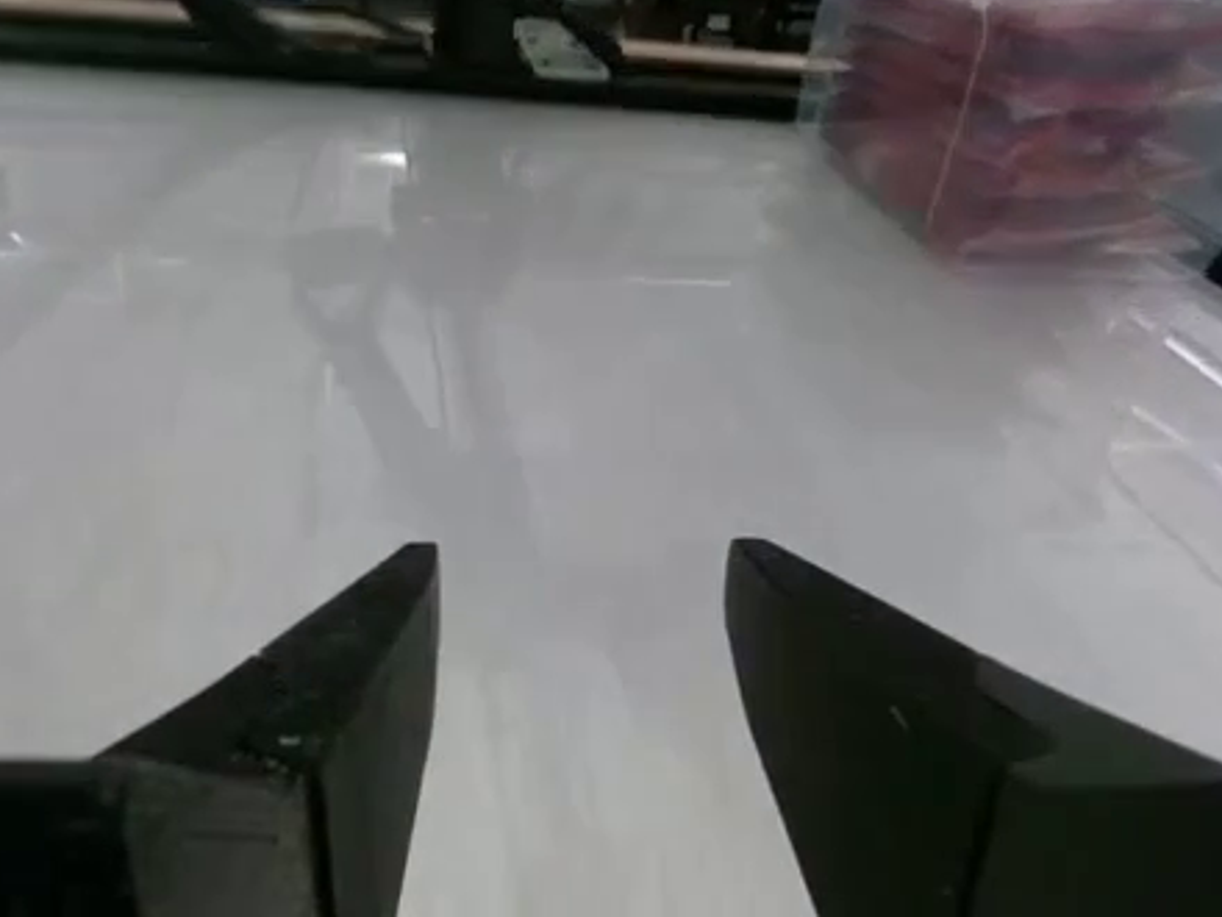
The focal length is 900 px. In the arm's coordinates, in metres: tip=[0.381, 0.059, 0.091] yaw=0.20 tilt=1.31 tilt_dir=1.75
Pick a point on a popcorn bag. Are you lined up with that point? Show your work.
Popcorn bag: pixel (1095, 70)
Where the gripper would land, going straight down: below the picture
Gap right in the picture ≈ 0.245 m
Gap up in the picture ≈ 0.312 m
Picture right, in the arm's axes = (cos(yaw), sin(yaw)) = (cos(0.20), sin(0.20)) = (0.980, 0.199)
Picture up, in the arm's axes = (-sin(yaw), cos(yaw)) = (-0.199, 0.980)
Move = gap right * picture right + gap up * picture up = 0.245 * (0.980, 0.199) + 0.312 * (-0.199, 0.980) = (0.178, 0.355) m
Target = tip + move = (0.381, 0.059) + (0.178, 0.355) = (0.559, 0.414) m
Length of the move = sqrt(0.178^2 + 0.355^2) = 0.397 m
Lined up (within 0.02 m)? 0.397 >= 0.02, so no
